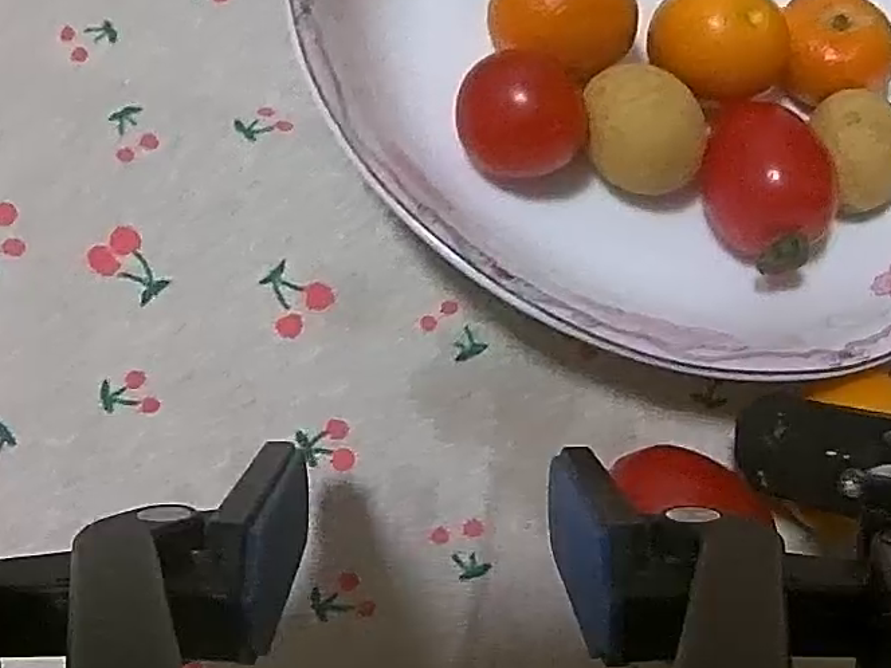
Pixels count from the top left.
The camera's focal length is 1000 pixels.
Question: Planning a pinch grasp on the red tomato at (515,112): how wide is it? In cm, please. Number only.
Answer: 2.8

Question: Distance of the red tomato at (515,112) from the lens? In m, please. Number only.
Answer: 0.204

